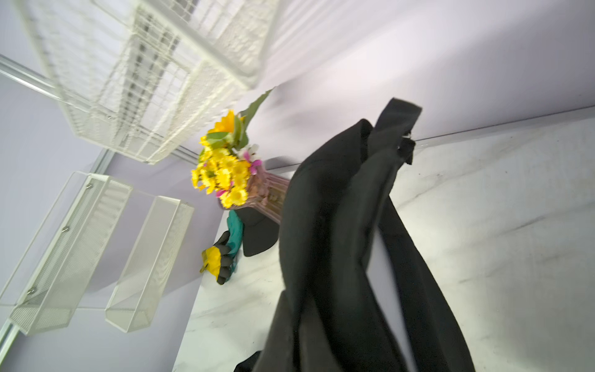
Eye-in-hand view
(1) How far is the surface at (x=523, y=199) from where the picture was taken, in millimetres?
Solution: 245
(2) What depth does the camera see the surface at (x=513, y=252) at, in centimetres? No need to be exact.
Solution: 24
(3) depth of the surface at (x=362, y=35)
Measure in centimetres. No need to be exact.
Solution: 25
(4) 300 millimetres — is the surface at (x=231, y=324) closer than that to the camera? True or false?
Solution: false
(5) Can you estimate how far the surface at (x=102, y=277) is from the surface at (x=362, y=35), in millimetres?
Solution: 844
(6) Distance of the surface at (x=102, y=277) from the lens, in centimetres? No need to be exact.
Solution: 61
